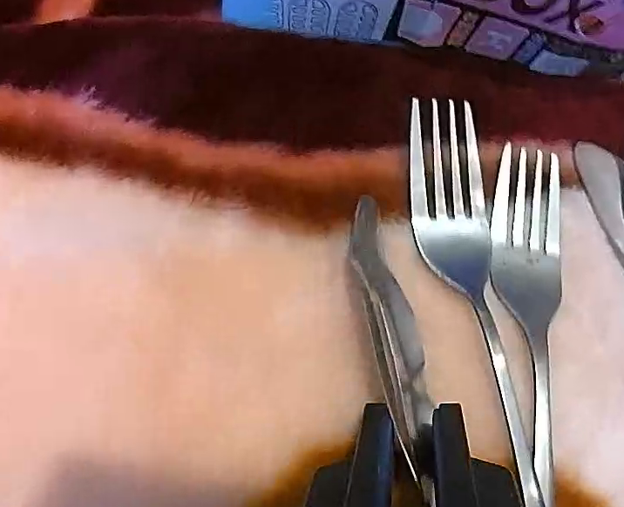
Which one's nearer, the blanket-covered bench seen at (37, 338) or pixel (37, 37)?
The blanket-covered bench seen at (37, 338)
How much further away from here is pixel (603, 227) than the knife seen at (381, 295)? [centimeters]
2.6 cm
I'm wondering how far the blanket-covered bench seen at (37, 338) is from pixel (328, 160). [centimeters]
9.2 cm
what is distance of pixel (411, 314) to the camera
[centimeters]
13.3 cm
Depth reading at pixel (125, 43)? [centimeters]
16.4 cm
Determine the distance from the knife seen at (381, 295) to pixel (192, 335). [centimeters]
4.7 cm
